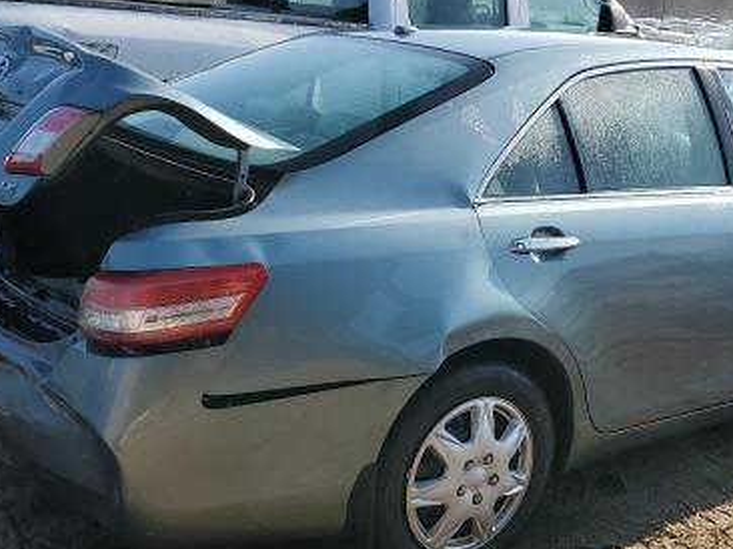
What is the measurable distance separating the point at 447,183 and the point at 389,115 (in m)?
0.29

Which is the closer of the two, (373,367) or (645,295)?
(373,367)

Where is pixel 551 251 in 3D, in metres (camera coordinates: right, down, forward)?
(0.56, -0.07, 3.29)

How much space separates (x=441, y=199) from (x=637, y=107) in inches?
39.7

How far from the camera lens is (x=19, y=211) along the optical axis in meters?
3.50

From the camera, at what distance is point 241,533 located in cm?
293

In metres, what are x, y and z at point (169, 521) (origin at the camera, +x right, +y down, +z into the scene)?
(-0.49, 0.62, 2.79)

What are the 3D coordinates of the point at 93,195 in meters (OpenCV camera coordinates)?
(-0.85, -0.25, 3.56)

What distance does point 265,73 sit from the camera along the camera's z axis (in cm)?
399

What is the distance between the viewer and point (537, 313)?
10.6 ft

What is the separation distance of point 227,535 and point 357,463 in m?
0.38

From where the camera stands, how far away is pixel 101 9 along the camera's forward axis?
642 cm

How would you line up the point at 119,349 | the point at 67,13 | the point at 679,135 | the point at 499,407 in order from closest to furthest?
the point at 119,349
the point at 499,407
the point at 679,135
the point at 67,13

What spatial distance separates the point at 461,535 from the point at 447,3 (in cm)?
430

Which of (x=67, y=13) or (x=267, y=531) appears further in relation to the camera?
(x=67, y=13)

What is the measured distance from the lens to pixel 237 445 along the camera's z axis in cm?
279

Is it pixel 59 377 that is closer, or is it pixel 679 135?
pixel 59 377

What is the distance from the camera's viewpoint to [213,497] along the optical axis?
111 inches

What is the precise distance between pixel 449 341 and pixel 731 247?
4.31 feet

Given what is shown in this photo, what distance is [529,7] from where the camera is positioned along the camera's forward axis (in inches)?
284

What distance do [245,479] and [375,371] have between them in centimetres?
43

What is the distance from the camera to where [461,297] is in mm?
3062

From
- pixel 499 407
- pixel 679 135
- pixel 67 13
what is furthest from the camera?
pixel 67 13
